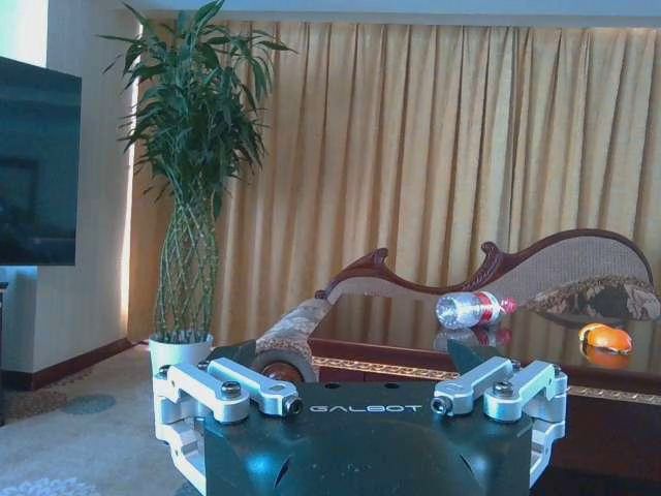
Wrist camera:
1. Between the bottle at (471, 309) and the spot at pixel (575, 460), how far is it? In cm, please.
26.3 centimeters
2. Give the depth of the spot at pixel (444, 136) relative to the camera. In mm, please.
2610 millimeters
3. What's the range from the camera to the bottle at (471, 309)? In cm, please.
71.6 centimeters
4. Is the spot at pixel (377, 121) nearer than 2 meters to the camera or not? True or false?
false
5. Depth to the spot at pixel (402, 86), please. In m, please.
2.635 meters
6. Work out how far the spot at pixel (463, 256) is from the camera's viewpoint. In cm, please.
260.3 centimeters
